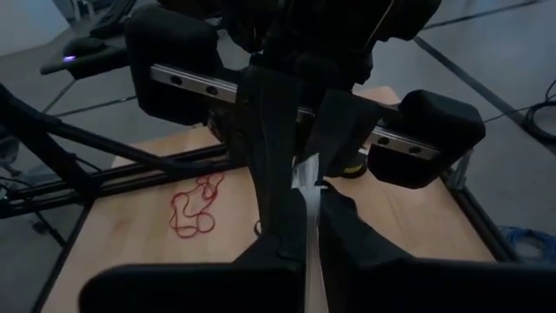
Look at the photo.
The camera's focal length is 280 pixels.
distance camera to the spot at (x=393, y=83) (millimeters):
2061
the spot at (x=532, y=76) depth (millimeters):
1782
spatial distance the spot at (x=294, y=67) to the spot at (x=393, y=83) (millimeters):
2134
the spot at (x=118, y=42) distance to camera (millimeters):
843
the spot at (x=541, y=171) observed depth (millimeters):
1282
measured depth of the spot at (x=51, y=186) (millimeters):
685
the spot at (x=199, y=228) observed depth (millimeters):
531
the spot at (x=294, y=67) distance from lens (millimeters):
154
